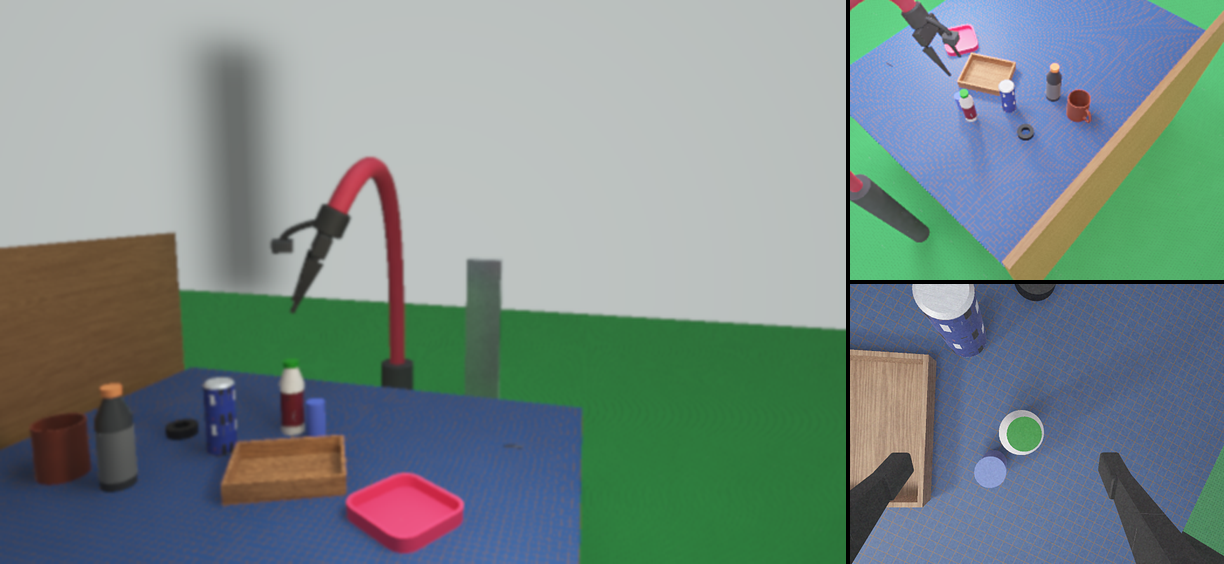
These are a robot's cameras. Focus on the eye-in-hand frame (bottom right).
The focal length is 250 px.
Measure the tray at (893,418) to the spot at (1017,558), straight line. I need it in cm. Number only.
25.8
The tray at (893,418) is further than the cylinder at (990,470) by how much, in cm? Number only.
5.2
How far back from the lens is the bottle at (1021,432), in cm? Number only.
21.5
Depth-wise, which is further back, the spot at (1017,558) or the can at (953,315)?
spot at (1017,558)
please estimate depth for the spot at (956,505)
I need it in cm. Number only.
35.0
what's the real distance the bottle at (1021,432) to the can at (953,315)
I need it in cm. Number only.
11.9
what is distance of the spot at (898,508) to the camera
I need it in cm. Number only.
34.2
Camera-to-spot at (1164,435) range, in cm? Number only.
38.5
